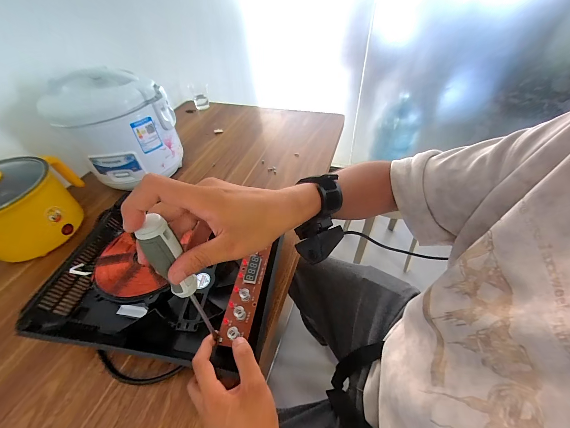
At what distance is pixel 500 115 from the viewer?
1.207 metres

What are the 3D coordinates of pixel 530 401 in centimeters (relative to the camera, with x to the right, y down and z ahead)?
(17.1, 13.0, 17.0)

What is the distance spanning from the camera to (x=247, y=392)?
247 mm

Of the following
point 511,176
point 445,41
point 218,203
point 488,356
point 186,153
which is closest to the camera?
point 218,203

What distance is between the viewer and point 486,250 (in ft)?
0.756

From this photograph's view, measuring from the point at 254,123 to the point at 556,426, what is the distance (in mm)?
813

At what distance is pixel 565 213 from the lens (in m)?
0.188

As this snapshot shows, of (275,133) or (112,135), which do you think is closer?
(112,135)

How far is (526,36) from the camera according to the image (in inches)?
39.05

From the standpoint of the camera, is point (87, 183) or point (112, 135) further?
point (87, 183)

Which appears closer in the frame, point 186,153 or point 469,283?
point 469,283

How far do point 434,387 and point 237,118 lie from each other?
0.813m

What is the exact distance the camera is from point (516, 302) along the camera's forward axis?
19.9 centimetres

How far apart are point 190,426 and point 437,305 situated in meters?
0.319

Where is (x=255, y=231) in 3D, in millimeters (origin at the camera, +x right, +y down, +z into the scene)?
(-25, 15, 208)

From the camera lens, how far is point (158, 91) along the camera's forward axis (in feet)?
1.699

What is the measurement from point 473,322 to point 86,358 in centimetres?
47.5

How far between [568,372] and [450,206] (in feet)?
0.590

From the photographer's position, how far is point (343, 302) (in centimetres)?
53.4

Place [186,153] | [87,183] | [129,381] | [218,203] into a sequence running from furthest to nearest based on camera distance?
1. [186,153]
2. [87,183]
3. [129,381]
4. [218,203]

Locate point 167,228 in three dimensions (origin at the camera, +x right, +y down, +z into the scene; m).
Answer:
(-0.092, 0.011, 0.193)

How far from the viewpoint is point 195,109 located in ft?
2.974

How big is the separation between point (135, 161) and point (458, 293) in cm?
60.0
